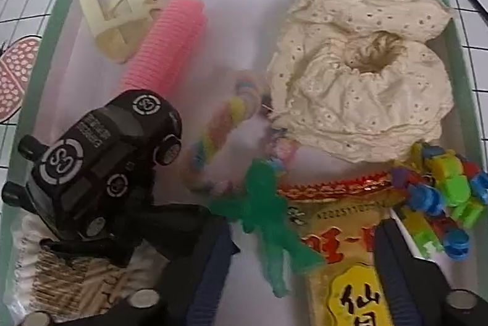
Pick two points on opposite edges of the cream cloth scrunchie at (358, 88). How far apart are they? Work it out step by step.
True size ~ 8.6 cm
Edge pixels: (282, 31), (451, 99)
Size in pixels = sqrt((451 - 282)**2 + (99 - 31)**2) = 182 px
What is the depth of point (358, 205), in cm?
15.5
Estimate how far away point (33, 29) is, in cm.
22.9
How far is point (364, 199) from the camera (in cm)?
15.8
